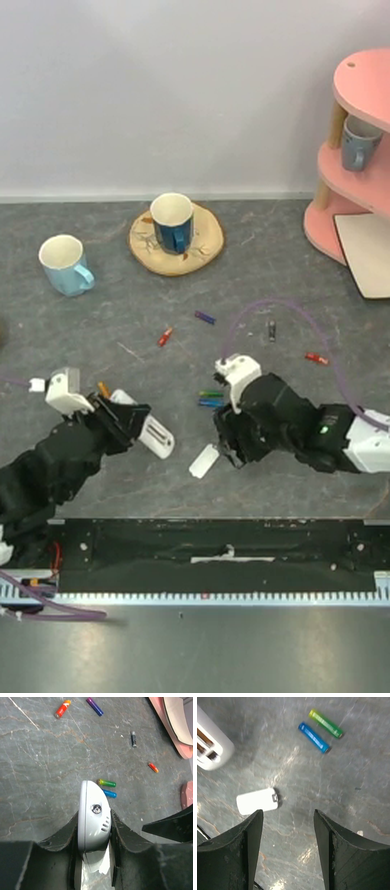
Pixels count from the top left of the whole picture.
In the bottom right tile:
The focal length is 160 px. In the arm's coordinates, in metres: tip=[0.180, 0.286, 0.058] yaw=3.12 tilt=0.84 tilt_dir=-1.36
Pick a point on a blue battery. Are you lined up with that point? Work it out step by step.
Blue battery: pixel (313, 737)
Going straight down, the gripper lands at: (297, 805)
Offset right in the picture ≈ 0.020 m
Offset up in the picture ≈ 0.079 m
Picture right, in the arm's axes = (cos(yaw), sin(yaw)) = (cos(3.12), sin(3.12)) = (-1.000, 0.022)
Picture up, in the arm's axes = (-sin(yaw), cos(yaw)) = (-0.022, -1.000)
Move = offset right × picture right + offset up × picture up = 0.020 × (-1.000, 0.022) + 0.079 × (-0.022, -1.000) = (-0.022, -0.079) m
Target = tip + move = (0.180, 0.286) + (-0.022, -0.079) = (0.158, 0.207) m
Length of the move = √((-0.022)² + (-0.079)²) = 0.082 m
Lined up (within 0.02 m)? 0.082 ≥ 0.02, so no
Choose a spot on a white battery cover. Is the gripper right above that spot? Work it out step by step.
White battery cover: pixel (256, 800)
Going straight down, the gripper lands at: (297, 805)
Offset right in the picture ≈ -0.053 m
Offset up in the picture ≈ 0.005 m
Picture right, in the arm's axes = (cos(yaw), sin(yaw)) = (cos(3.12), sin(3.12)) = (-1.000, 0.022)
Picture up, in the arm's axes = (-sin(yaw), cos(yaw)) = (-0.022, -1.000)
Move = offset right × picture right + offset up × picture up = -0.053 × (-1.000, 0.022) + 0.005 × (-0.022, -1.000) = (0.053, -0.006) m
Target = tip + move = (0.180, 0.286) + (0.053, -0.006) = (0.233, 0.280) m
Length of the move = √(0.053² + (-0.006)²) = 0.053 m
Lined up (within 0.02 m)? 0.053 ≥ 0.02, so no
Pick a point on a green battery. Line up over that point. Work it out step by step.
Green battery: pixel (325, 724)
Going straight down, the gripper lands at: (297, 805)
Offset right in the picture ≈ 0.034 m
Offset up in the picture ≈ 0.092 m
Picture right, in the arm's axes = (cos(yaw), sin(yaw)) = (cos(3.12), sin(3.12)) = (-1.000, 0.022)
Picture up, in the arm's axes = (-sin(yaw), cos(yaw)) = (-0.022, -1.000)
Move = offset right × picture right + offset up × picture up = 0.034 × (-1.000, 0.022) + 0.092 × (-0.022, -1.000) = (-0.036, -0.091) m
Target = tip + move = (0.180, 0.286) + (-0.036, -0.091) = (0.144, 0.195) m
Length of the move = √((-0.036)² + (-0.091)²) = 0.098 m
Lined up to begin with (within 0.02 m)? 0.098 ≥ 0.02, so no
